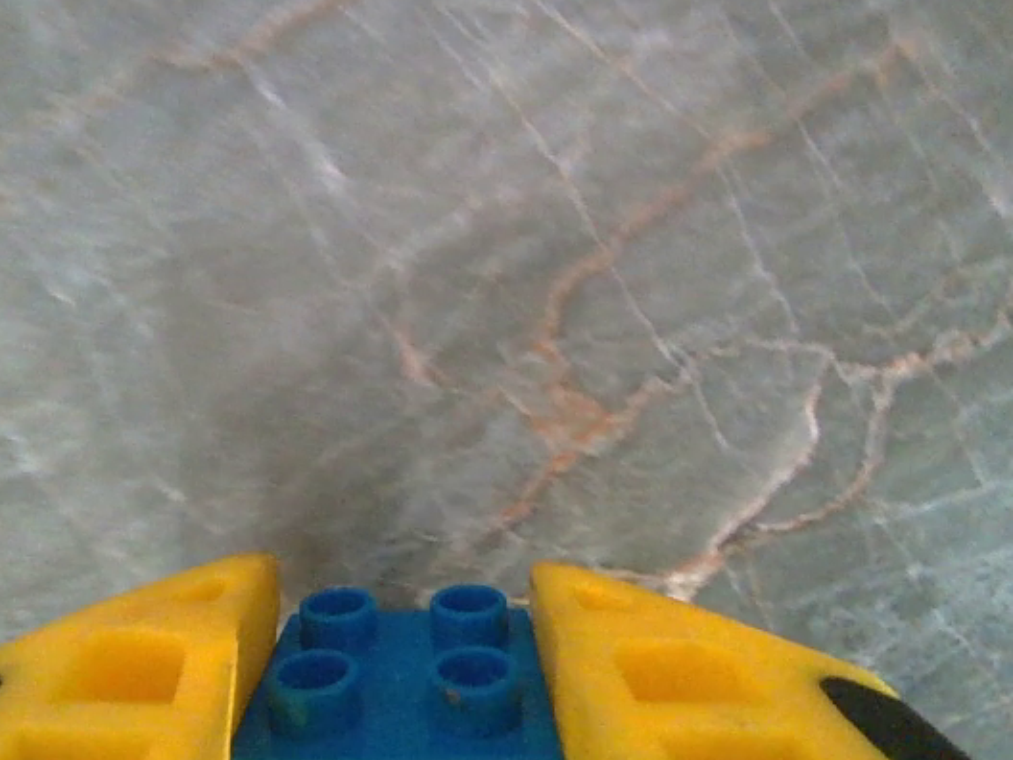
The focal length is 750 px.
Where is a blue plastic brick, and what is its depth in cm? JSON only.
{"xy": [430, 693], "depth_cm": 7.4}
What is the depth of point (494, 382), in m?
0.106
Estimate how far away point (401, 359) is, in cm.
10.8
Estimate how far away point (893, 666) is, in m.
0.102
